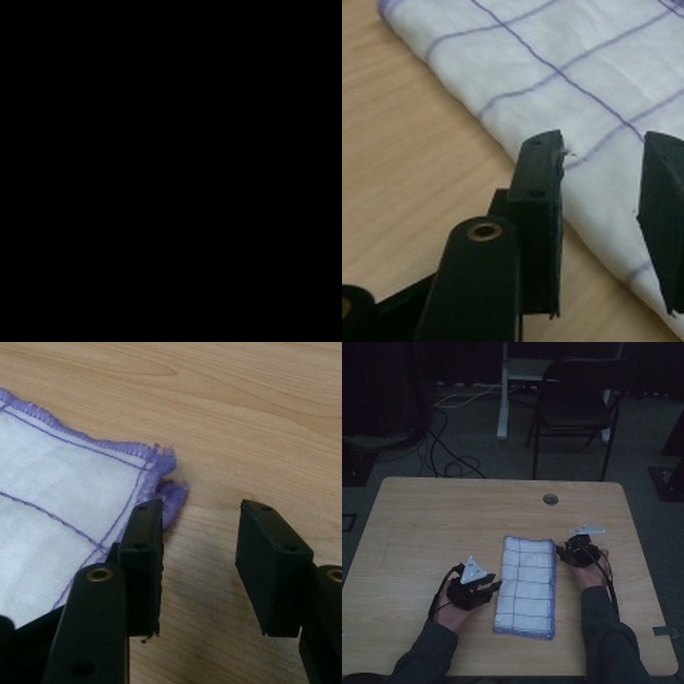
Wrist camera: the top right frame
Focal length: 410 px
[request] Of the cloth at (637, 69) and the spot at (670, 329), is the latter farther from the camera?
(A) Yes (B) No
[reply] B
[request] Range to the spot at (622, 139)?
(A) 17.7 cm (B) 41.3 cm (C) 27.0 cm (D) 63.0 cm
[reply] A
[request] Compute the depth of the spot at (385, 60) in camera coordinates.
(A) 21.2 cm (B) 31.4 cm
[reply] A
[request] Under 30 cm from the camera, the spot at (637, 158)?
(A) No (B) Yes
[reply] B
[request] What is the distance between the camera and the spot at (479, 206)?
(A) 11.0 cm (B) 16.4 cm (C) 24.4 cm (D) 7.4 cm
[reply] B
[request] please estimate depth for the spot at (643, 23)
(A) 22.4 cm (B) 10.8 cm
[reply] A
